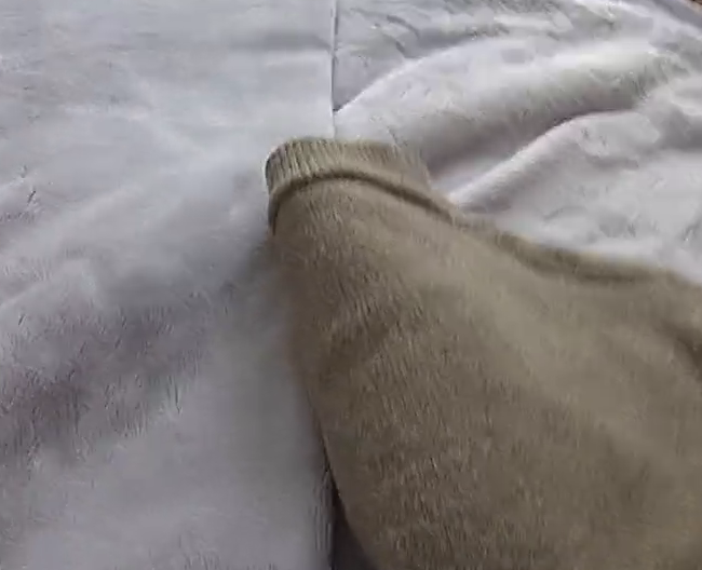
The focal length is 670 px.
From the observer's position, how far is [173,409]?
7.09 inches

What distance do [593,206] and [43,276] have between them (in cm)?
24.7

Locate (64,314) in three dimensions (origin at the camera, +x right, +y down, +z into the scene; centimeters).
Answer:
(-8.8, 0.6, 19.1)

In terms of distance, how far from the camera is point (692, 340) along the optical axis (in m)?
0.21

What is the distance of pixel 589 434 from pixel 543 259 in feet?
0.28

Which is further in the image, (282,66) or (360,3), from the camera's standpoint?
(360,3)

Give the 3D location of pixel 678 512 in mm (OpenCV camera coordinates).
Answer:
(85, 54, 148)

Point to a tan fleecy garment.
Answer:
(626, 490)

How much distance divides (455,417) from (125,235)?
0.430 feet

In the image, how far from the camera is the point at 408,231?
210mm

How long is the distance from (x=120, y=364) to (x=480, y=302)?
10.5 centimetres

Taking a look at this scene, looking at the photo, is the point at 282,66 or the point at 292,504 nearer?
the point at 292,504

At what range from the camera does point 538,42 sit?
0.43 m

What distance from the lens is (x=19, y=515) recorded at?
0.480 feet

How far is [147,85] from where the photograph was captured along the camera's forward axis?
0.29 meters

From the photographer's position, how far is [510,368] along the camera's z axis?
0.17 meters

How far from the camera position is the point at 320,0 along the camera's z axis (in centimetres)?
40.2

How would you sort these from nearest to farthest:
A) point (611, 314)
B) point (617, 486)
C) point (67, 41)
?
point (617, 486)
point (611, 314)
point (67, 41)
